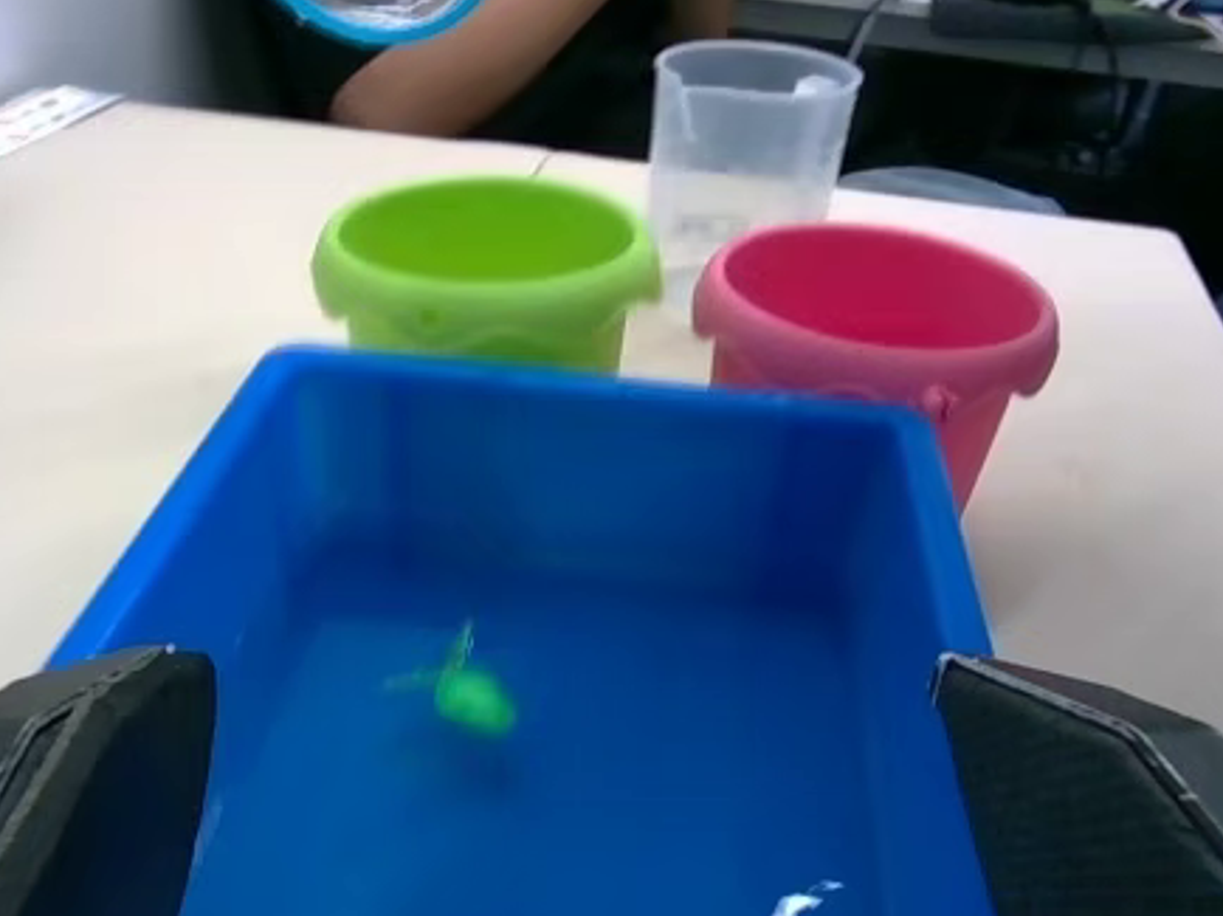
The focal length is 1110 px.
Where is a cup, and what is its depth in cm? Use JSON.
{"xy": [750, 116], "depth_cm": 50.6}
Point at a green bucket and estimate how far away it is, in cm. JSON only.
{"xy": [455, 300], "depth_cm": 34.4}
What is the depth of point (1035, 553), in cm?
41.4
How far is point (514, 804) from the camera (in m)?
0.289
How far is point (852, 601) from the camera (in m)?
0.330
